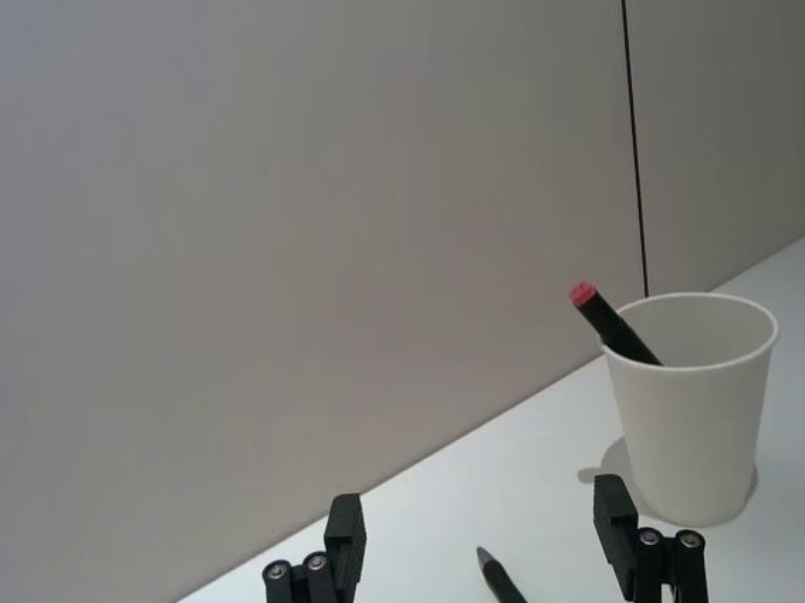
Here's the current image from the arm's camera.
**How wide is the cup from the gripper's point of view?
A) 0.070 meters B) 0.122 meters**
A

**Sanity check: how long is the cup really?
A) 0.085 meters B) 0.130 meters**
B

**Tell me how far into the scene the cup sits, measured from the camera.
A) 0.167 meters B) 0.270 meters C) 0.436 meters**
B

